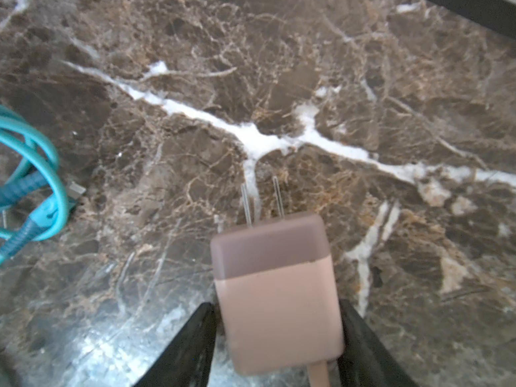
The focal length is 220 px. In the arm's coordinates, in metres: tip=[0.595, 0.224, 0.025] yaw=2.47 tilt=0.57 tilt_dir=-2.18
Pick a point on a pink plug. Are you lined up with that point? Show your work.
Pink plug: pixel (277, 298)
Where the gripper would land: (272, 313)
Gap right in the image ≈ 0.002 m
Gap up in the image ≈ 0.013 m
Image right, in the arm's axes = (cos(yaw), sin(yaw)) = (cos(2.47), sin(2.47)) = (-0.783, 0.622)
Image up, in the arm's axes = (-sin(yaw), cos(yaw)) = (-0.622, -0.783)
Move = gap right × image right + gap up × image up = 0.002 × (-0.783, 0.622) + 0.013 × (-0.622, -0.783) = (-0.010, -0.009) m
Goal = tip + move = (0.595, 0.224) + (-0.010, -0.009) = (0.585, 0.215) m
Distance to move = √((-0.010)² + (-0.009)²) = 0.013 m
Lined up (within 0.02 m)? 0.013 < 0.02, so yes
